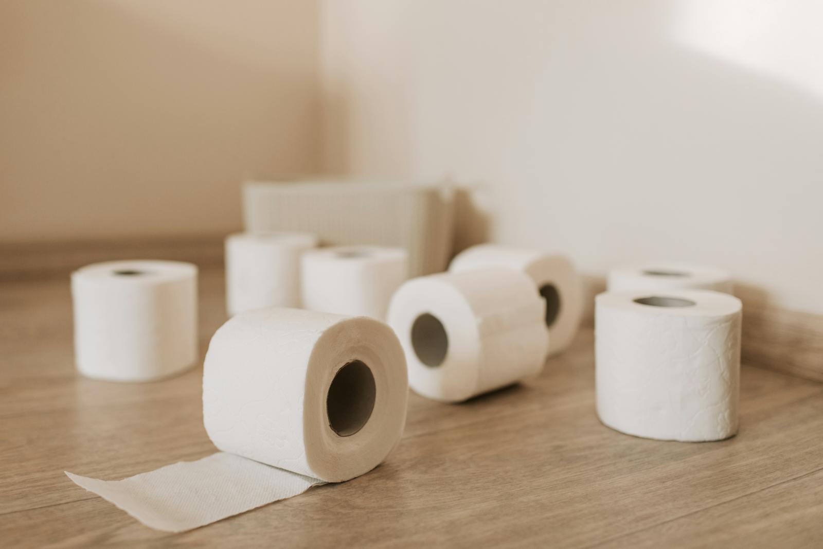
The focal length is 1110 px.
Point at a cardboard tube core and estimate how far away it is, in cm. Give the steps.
Pixel: (351, 399)
Opposite edges: (341, 436), (360, 360)
Size in pixels = √((360 - 341)² + (436 - 360)²) = 78 px
True size ≈ 4.7 cm
Distance = focal length × true size / size in pixels = 1110 × 4.7 / 78 = 66.9 cm
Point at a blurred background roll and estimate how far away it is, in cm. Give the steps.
Pixel: (469, 332)
Opposite edges: (398, 337), (545, 323)
Size in pixels = √((545 - 398)² + (337 - 323)²) = 148 px
True size ≈ 10.5 cm
Distance = focal length × true size / size in pixels = 1110 × 10.5 / 148 = 78.8 cm
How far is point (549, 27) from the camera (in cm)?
105.8
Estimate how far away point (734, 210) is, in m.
0.873
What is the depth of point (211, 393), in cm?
65.5
